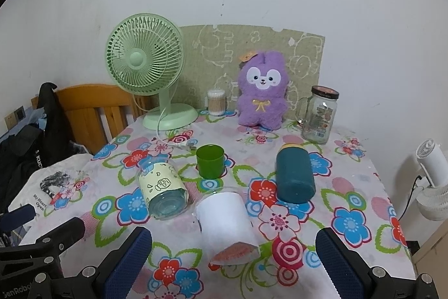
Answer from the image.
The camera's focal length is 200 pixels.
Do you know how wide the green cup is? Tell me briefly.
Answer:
Somewhere near 5 cm.
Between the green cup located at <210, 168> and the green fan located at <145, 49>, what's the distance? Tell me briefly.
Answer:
About 31 cm, straight-line.
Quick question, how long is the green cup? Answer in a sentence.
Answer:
That's around 7 cm.
